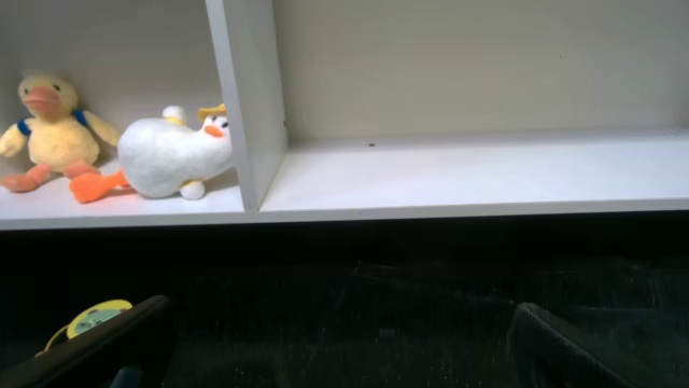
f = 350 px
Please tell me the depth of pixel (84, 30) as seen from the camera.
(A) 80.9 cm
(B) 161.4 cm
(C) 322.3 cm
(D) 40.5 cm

D

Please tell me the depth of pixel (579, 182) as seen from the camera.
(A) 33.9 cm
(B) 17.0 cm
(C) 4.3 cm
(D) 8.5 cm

A

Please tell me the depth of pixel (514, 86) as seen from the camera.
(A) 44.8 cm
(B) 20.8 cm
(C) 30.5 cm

A

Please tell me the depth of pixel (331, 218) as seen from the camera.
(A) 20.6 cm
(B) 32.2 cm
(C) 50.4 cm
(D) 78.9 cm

B

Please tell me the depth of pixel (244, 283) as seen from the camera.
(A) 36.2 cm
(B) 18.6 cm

A

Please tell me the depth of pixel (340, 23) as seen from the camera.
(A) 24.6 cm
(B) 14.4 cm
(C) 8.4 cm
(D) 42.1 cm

D

